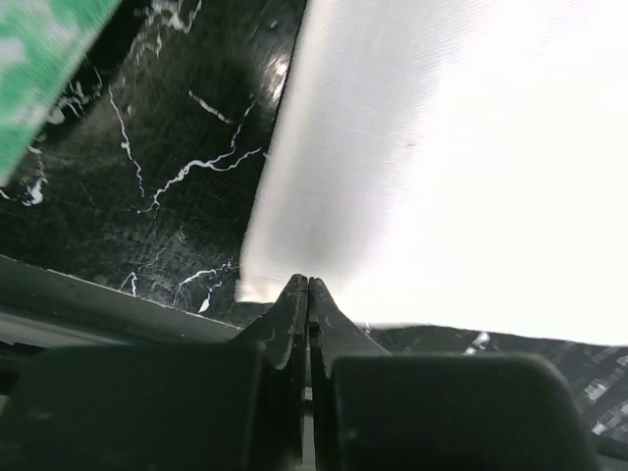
Depth-wise, which is further back, the point at x=194, y=69 or the point at x=139, y=315?

The point at x=139, y=315

Give me the depth of the point at x=264, y=321. Answer in cm. A rough figure will do.

10 cm

Tell me which of the point at x=494, y=299 and the point at x=294, y=80 sits nearer to the lens.

The point at x=294, y=80

Could you estimate how far the point at x=281, y=218 is from the camera, in cm? A rough figure will do.

15 cm

For this image, determine the depth of the point at x=340, y=125. Answer in cm. A rough figure will do.

14 cm

